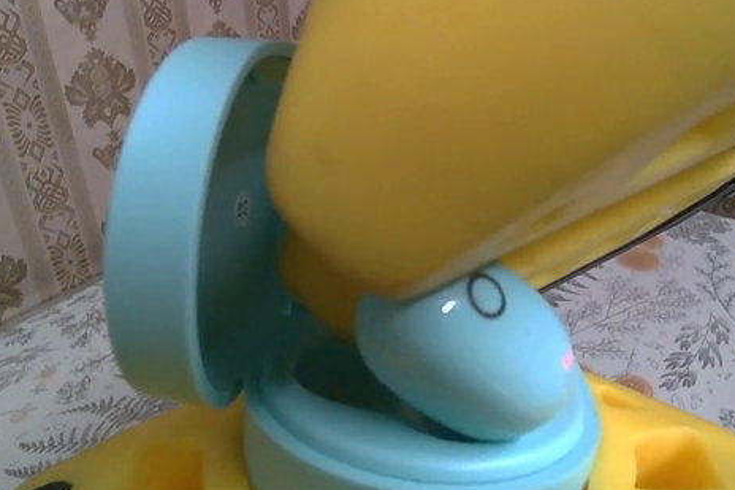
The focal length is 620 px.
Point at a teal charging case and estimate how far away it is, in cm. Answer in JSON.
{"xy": [417, 474], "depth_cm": 5.1}
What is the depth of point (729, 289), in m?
0.54
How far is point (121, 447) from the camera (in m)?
0.07
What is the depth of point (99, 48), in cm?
55.3
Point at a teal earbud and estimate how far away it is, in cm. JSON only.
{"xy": [472, 348], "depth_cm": 5.0}
